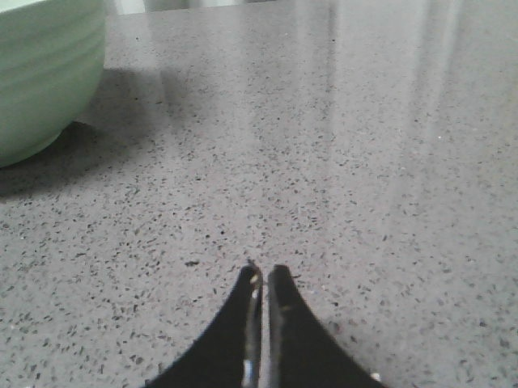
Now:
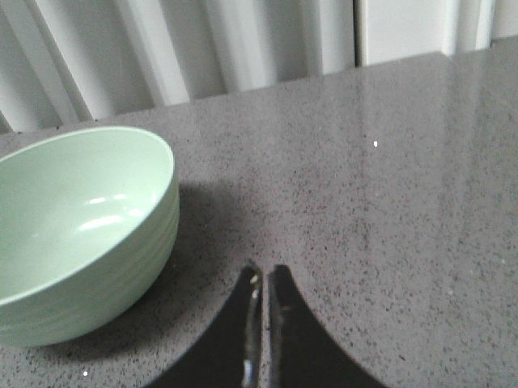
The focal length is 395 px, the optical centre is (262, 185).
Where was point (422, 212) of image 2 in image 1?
[388, 94]
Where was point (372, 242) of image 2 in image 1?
[331, 115]
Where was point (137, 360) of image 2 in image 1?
[30, 203]
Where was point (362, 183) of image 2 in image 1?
[325, 72]
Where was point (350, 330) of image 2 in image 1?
[295, 181]
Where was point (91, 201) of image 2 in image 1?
hidden
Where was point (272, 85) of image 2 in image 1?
[239, 4]
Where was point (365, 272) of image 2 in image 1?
[320, 137]
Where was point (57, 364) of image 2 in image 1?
out of view
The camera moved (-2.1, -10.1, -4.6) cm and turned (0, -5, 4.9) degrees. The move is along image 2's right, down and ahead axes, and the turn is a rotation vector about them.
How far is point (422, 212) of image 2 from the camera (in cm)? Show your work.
Match in image 1: (388, 94)
Lens distortion: small
Corrected for the turn = (388, 94) rotated by (0, 5, -4.9) degrees = (418, 79)
Parallax in y = 79 - 212 = -133 px
Pixels from centre = 79 - 185 = -106 px
Depth = (focal length * move down - pixels from centre * move ahead) / parallax = (395 * (-10.1) - (-106) * (-4.6)) / (-133) = (-3989.5 - 487.6) / (-133) = -4477.1 / (-133) = 33.7 cm
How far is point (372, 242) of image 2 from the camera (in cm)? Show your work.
Match in image 1: (331, 115)
Lens distortion: small
Corrected for the turn = (331, 115) rotated by (0, 5, -4.9) degrees = (361, 106)
Parallax in y = 106 - 242 = -136 px
Pixels from centre = 106 - 185 = -79 px
Depth = (focal length * move down - pixels from centre * move ahead) / parallax = (395 * (-10.1) - (-79) * (-4.6)) / (-136) = (-3989.5 - 363.4) / (-136) = -4352.9 / (-136) = 32.0 cm
